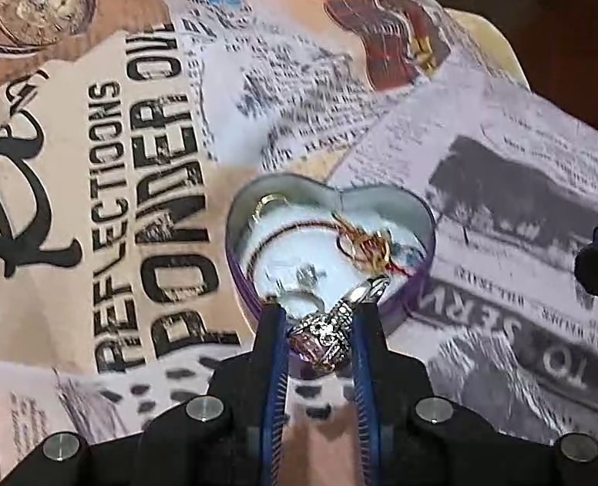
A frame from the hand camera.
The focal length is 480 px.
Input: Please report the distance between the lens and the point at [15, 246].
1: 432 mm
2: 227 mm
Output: 2
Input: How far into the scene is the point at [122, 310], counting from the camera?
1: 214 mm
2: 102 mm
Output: 1
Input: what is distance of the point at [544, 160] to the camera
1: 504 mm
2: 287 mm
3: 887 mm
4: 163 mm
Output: 2
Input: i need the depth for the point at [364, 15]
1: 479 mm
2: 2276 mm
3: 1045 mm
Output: 1
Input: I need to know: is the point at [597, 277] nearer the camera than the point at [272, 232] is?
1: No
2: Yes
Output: 2
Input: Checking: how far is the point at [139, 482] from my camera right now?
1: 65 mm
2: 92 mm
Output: 1
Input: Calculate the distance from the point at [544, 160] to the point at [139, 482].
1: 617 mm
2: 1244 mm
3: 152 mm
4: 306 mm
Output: 4
